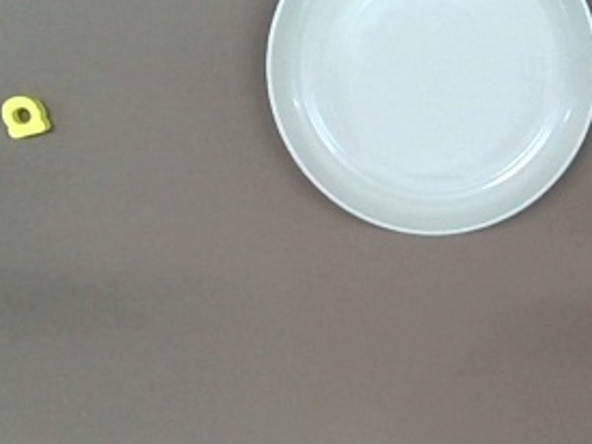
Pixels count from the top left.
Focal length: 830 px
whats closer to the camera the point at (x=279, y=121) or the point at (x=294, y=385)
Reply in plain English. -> In the depth comparison of the point at (x=279, y=121) and the point at (x=294, y=385), the closer one is the point at (x=279, y=121).
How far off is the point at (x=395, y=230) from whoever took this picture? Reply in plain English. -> In this image, the depth of the point at (x=395, y=230) is roughly 54.6cm.
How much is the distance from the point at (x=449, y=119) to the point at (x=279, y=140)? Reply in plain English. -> The point at (x=449, y=119) and the point at (x=279, y=140) sit about 10.9cm from each other.
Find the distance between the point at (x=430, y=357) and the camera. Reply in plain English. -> From the viewpoint of this photo, the point at (x=430, y=357) is 56.8cm away.
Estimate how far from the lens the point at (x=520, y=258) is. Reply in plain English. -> The point at (x=520, y=258) is at a depth of 53.6cm.
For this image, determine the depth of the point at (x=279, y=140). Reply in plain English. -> The distance between the lens and the point at (x=279, y=140) is 54.3cm.
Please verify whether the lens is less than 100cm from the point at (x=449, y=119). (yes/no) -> yes
